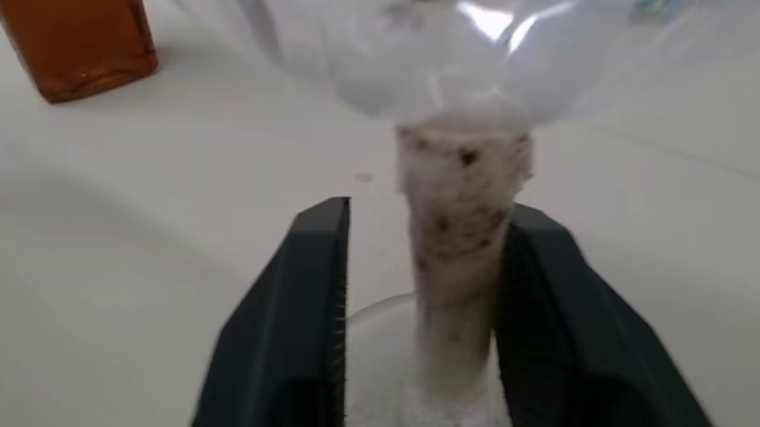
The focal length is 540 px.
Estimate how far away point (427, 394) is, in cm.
10.8
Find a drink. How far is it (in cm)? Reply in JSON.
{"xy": [79, 40], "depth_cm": 24.3}
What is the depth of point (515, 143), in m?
0.06
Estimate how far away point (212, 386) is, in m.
0.06
